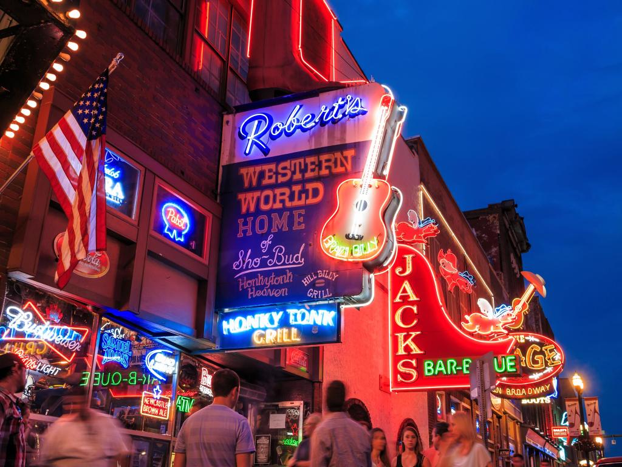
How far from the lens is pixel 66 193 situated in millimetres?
7191

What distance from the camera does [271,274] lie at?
9.92 meters

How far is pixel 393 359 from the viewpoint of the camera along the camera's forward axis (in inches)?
600

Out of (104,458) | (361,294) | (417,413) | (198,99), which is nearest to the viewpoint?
(104,458)

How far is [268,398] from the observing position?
12.4 metres

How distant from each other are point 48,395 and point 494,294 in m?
28.4

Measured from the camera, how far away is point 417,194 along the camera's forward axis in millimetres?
20125

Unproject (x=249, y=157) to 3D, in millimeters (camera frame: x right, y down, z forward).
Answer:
(-1029, -1285, 11195)

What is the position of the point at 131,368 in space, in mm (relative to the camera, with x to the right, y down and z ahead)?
(-2506, 1878, 9273)

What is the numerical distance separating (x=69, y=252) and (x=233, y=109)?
5.58m

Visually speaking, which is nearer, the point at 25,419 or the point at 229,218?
the point at 25,419

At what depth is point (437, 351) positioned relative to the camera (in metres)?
14.7

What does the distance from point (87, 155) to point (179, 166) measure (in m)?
3.04

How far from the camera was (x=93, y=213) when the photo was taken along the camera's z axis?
7.22m

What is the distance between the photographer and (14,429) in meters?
5.36

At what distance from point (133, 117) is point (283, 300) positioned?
11.2ft

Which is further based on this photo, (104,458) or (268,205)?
(268,205)

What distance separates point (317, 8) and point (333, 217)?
6.79m

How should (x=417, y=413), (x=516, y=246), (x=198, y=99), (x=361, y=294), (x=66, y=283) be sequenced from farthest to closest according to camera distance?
1. (x=516, y=246)
2. (x=417, y=413)
3. (x=198, y=99)
4. (x=361, y=294)
5. (x=66, y=283)

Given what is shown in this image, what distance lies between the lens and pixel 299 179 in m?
10.5

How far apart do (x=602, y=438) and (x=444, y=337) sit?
37030 millimetres

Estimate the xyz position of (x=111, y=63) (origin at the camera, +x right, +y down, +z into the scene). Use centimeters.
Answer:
(-246, -209, 820)
